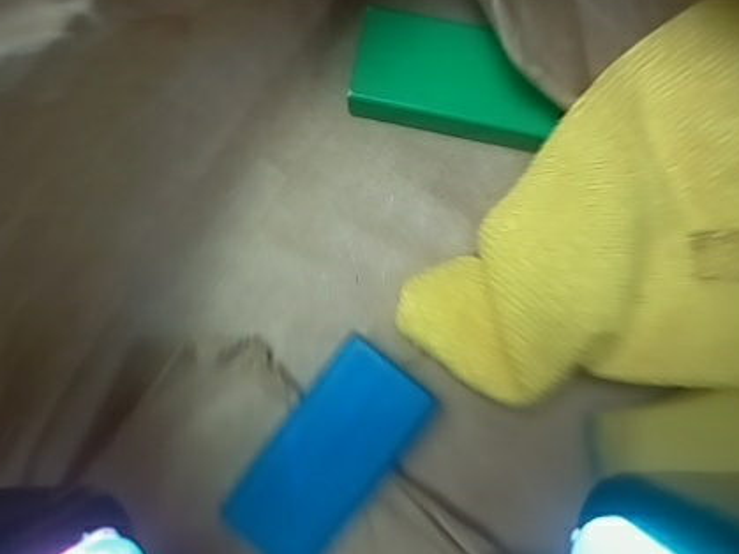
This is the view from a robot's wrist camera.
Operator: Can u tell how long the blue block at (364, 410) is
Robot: around 6.2 cm
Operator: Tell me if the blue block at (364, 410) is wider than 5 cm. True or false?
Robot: false
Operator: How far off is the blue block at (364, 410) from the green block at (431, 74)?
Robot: About 9.8 cm, straight-line.
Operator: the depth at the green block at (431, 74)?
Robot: Close to 16.7 cm.
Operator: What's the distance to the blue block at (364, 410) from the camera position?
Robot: That's 15.5 cm.
